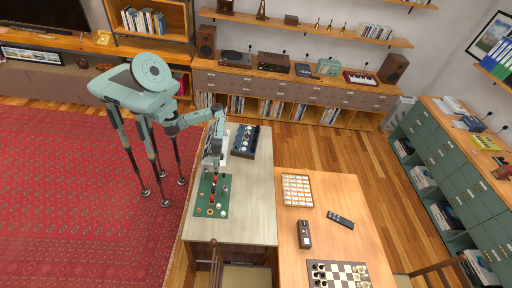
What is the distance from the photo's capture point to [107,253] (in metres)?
1.96

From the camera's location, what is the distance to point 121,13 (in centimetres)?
257.8

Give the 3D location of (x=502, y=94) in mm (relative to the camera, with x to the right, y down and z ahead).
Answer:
(2773, -557, 2543)

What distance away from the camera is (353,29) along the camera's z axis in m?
2.96

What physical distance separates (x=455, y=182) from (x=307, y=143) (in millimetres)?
1665

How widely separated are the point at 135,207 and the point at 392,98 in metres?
3.43

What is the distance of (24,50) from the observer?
2776mm

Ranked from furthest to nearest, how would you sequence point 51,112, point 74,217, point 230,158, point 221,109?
point 51,112
point 74,217
point 230,158
point 221,109

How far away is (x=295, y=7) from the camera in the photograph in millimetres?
2777

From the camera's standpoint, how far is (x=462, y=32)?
297.0cm

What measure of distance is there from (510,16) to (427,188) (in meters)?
2.12

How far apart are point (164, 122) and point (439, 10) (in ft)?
11.41

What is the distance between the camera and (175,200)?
237.9 centimetres

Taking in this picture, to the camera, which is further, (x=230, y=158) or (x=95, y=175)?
(x=95, y=175)

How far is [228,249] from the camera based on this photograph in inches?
61.68

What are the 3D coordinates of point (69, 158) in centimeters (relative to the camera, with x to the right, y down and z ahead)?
(-209.7, 16.3, 254.2)

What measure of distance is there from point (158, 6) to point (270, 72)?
1.58m

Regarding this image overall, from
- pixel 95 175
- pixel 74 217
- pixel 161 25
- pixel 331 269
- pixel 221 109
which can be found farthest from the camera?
pixel 161 25

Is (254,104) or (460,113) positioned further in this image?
(254,104)

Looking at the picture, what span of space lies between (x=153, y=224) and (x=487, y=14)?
4562 millimetres

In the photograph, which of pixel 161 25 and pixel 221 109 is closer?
pixel 221 109

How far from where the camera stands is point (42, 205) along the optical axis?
2155 millimetres

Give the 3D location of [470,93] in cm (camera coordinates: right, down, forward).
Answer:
(274.8, -64.7, 289.7)
